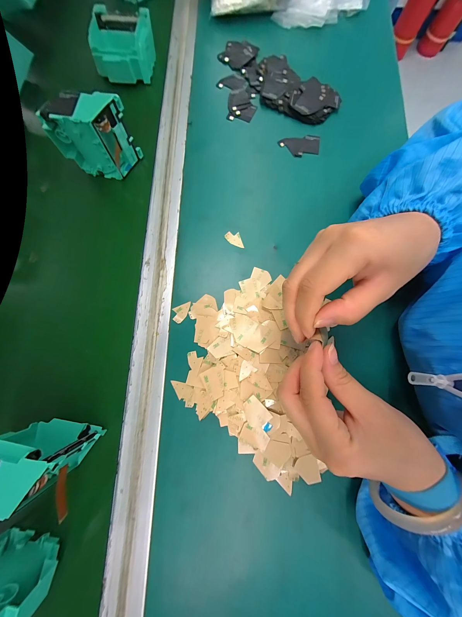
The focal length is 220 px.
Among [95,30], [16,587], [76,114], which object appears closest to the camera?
[16,587]

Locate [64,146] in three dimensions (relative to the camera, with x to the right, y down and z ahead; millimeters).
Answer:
(-190, -184, 254)

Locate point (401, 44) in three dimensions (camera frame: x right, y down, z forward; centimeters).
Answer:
(95.3, -147.7, 124.7)

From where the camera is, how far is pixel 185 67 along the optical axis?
0.32 meters

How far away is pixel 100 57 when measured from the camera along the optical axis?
0.965 feet

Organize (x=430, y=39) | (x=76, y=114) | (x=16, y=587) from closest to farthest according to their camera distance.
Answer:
(x=16, y=587) → (x=76, y=114) → (x=430, y=39)

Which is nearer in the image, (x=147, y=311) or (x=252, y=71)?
(x=147, y=311)

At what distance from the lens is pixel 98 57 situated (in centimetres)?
29.6

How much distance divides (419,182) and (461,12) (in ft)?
6.59

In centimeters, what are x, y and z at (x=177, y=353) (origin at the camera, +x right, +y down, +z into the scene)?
(-5.8, 4.9, 24.2)

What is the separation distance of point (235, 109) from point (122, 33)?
180 mm

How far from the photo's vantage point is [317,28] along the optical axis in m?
0.32

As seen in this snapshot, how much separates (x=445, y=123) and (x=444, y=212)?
0.455ft

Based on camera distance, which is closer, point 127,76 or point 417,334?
point 417,334

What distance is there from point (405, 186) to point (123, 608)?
1.410 ft

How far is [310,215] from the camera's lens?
279mm

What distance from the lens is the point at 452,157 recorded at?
167 mm

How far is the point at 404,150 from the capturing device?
20.5 cm

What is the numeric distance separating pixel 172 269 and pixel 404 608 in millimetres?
348

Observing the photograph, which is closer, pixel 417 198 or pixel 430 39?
pixel 417 198

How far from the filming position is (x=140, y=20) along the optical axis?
0.973 feet

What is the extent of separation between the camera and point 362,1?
33.3cm

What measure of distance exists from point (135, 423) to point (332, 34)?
59.1 centimetres
